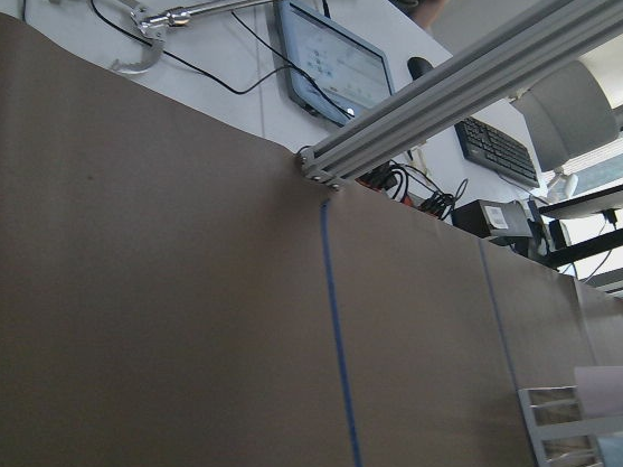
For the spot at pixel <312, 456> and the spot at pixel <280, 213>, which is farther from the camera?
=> the spot at pixel <280, 213>
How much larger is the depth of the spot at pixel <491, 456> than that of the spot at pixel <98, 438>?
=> 228 mm
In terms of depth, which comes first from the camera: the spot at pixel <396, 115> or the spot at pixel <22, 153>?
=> the spot at pixel <22, 153>
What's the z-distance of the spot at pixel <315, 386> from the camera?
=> 451 mm
